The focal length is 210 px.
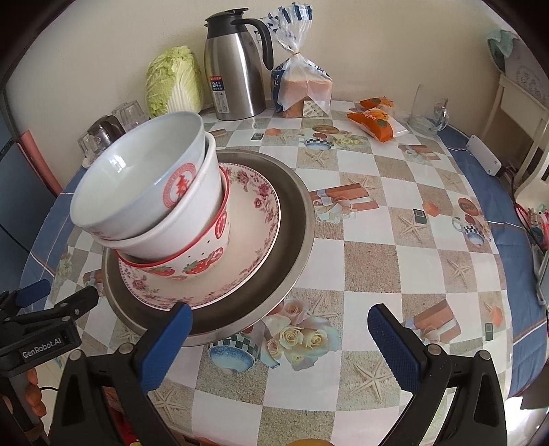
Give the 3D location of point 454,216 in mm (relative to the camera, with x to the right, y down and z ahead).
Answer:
(274, -39, 242)

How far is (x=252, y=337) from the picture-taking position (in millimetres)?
186

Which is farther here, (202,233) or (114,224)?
(202,233)

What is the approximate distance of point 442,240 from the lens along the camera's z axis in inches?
8.84

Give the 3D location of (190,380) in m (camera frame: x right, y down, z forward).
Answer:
(-0.086, 0.136, 0.161)

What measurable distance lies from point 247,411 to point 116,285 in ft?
0.565

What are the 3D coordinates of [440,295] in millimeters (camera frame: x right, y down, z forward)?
(190, 62, 188)

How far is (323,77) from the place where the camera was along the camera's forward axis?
12.63 inches

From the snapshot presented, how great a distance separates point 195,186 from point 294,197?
0.365 feet

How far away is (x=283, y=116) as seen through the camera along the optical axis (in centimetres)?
40.3

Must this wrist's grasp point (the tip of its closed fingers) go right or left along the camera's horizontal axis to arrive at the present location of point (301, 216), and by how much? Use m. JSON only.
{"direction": "right", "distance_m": 0.020}

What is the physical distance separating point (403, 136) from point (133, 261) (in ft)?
1.651

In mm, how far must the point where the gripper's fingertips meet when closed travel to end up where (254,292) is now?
31

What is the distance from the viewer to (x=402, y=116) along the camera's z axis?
1.265 feet

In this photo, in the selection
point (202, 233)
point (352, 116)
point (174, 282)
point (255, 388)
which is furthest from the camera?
point (352, 116)

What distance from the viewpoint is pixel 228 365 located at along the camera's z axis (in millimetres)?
171

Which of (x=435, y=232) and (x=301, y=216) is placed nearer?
(x=301, y=216)

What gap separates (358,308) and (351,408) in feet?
0.337

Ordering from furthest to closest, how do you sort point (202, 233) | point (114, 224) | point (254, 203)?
point (254, 203)
point (202, 233)
point (114, 224)

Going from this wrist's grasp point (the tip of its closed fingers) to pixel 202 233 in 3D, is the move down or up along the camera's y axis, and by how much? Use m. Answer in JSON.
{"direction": "up", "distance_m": 0.042}

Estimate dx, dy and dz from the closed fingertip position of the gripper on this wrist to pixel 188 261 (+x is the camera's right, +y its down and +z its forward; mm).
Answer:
(-64, -23, 8)

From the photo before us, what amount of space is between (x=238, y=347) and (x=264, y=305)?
0.242ft

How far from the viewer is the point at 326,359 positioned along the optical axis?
0.170 metres

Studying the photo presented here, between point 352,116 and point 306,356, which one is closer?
point 306,356

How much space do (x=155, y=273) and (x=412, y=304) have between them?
0.815 feet

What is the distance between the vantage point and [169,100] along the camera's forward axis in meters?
0.353

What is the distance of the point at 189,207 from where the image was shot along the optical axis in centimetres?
11.1
